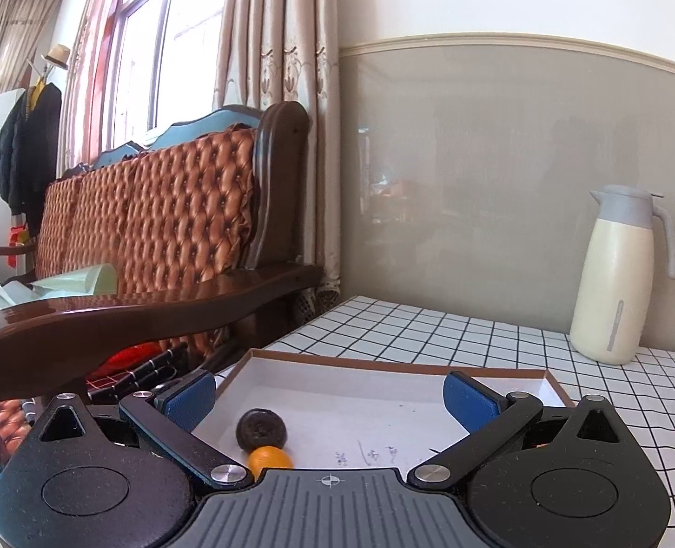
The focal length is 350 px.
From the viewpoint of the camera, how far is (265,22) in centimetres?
64.7

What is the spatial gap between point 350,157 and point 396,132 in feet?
0.375

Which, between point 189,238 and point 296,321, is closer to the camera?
point 189,238

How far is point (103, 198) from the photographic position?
0.914 m

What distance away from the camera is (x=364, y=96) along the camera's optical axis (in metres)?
0.668

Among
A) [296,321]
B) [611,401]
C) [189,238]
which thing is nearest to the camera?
[611,401]

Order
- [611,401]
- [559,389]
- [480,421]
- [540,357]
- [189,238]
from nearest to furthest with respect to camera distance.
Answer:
[480,421]
[559,389]
[611,401]
[540,357]
[189,238]

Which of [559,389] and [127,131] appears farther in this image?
[127,131]

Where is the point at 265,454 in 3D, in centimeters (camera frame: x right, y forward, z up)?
(-5.2, 22.3, -13.0)

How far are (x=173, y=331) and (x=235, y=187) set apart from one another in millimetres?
326

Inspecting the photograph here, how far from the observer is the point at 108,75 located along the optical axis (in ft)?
4.452

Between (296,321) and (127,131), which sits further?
(127,131)

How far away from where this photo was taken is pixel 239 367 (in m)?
0.326

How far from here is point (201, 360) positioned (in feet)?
2.006

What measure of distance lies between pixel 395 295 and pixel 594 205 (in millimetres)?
442

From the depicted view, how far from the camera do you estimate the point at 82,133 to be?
1295 millimetres

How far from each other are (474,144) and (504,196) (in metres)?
0.111

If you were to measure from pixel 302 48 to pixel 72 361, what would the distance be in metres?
0.709

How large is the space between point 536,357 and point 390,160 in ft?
1.498

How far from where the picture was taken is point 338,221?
722 mm

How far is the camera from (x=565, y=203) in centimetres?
51.8

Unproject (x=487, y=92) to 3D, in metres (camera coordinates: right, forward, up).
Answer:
(0.283, 0.548, 0.345)

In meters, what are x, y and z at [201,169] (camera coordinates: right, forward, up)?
(-0.284, 0.671, 0.222)
